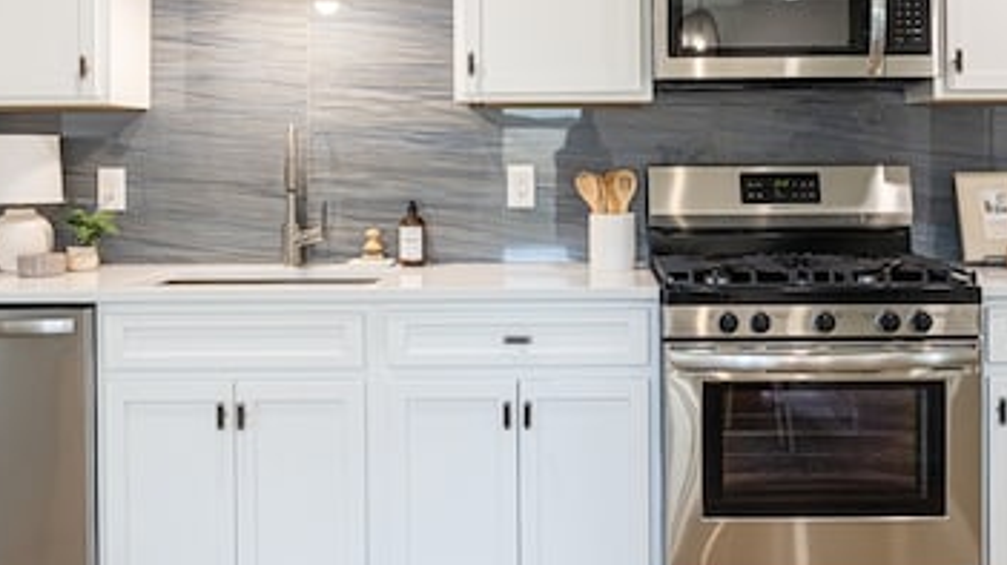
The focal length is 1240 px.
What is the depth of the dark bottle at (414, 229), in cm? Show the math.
Opposite edges: (413, 199), (413, 266)
Actual size: about 19.7 cm
Size in pixels = 266 - 199 = 67 px
Distance = focal length * actual size / size in pixels = 1240 * 19.7 / 67 = 364.6 cm
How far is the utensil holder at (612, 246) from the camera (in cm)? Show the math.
Opposite edges: (612, 213), (612, 273)
Actual size: about 16.3 cm
Size in pixels = 273 - 213 = 60 px
Distance = focal length * actual size / size in pixels = 1240 * 16.3 / 60 = 336.9 cm
